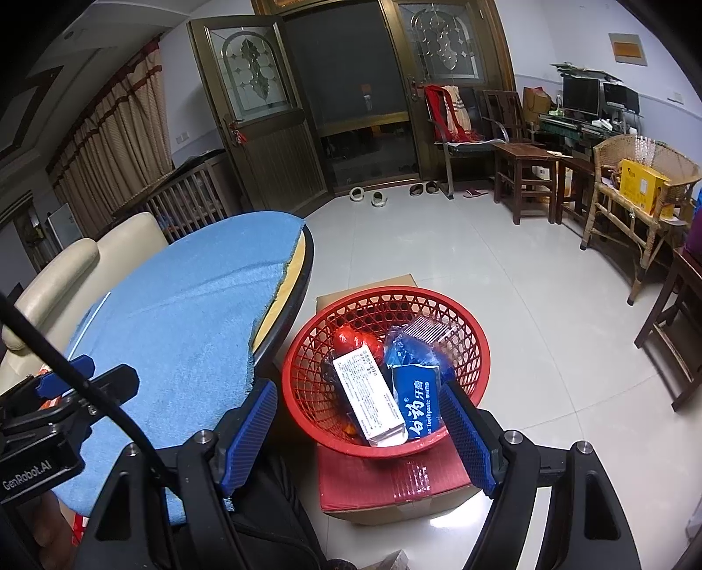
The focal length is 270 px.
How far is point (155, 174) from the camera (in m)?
2.309
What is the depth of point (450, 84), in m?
1.735
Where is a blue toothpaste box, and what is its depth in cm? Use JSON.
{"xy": [415, 382], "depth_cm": 30.5}
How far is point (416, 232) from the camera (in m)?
1.702
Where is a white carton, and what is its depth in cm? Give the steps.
Position in the image: (376, 410)
Opposite edges: (352, 409), (389, 391)
Size in the image = √((389 − 352)² + (409 − 391)²) = 41 px
True size ≈ 4.7 cm
Distance = focal length × true size ÷ size in the image = 270 × 4.7 ÷ 41 = 31.0 cm
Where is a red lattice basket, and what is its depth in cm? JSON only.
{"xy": [378, 309], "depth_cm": 41.4}
